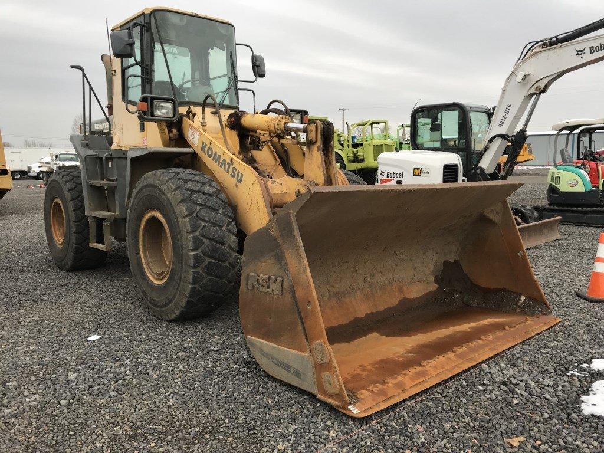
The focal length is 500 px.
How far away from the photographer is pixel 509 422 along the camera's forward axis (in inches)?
99.5

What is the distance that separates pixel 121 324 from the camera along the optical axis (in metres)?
4.04

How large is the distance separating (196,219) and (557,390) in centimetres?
261

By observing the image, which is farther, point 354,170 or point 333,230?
point 354,170

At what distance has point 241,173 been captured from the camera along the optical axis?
390cm

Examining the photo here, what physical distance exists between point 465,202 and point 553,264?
303cm

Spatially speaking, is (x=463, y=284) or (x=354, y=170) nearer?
(x=463, y=284)

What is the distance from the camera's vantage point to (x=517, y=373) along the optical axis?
9.96 ft

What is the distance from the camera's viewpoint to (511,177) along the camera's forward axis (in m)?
26.2

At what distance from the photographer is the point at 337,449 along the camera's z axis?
232 centimetres

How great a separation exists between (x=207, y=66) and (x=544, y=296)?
3.77 metres

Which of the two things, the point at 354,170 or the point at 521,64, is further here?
the point at 354,170

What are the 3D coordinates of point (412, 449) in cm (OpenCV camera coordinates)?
(52, 105, 233)

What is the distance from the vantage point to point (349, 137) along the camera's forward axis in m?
17.4

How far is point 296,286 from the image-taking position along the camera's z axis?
2.82 meters

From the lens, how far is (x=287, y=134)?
14.3 ft

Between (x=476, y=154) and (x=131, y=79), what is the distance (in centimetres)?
691

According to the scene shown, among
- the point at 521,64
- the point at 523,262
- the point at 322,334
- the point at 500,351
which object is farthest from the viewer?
the point at 521,64

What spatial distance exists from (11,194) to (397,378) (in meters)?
21.6

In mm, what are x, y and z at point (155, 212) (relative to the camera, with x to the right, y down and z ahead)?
(-1207, -119, 4078)

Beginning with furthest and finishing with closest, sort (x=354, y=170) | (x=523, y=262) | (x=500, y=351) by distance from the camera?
(x=354, y=170)
(x=523, y=262)
(x=500, y=351)

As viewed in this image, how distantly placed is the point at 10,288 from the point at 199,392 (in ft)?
11.5

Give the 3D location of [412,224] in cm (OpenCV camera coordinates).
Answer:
(86, -2, 383)
